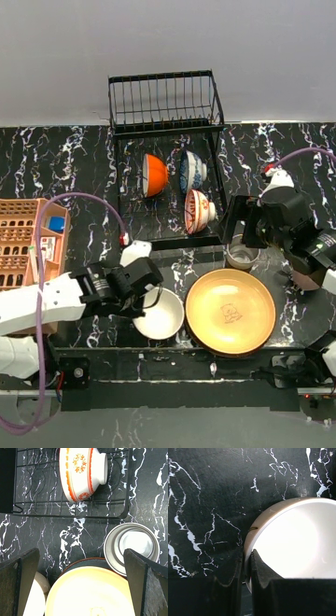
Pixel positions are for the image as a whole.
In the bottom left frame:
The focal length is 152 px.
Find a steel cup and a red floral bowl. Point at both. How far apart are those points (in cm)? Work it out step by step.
Steel cup: at (132, 542), depth ≈ 23.9 cm
Red floral bowl: at (79, 472), depth ≈ 22.1 cm
Offset in the image plane ≈ 13.1 cm
Depth offset = 23.9 − 22.1 = 1.8 cm
Distance = √(offset in the image plane² + depth offset²) = √(13.1² + 1.8²) = 13.2 cm
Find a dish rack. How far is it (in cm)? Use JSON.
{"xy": [62, 514], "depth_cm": 35.3}
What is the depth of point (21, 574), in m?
0.109
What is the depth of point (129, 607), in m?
0.249
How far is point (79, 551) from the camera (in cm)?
33.7
